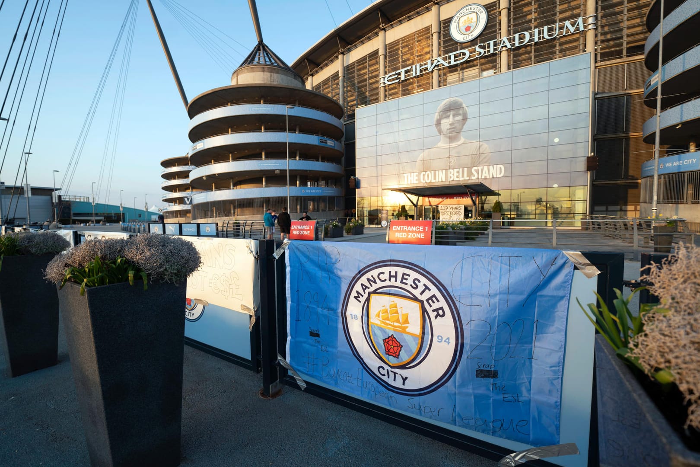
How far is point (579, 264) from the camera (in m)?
2.141
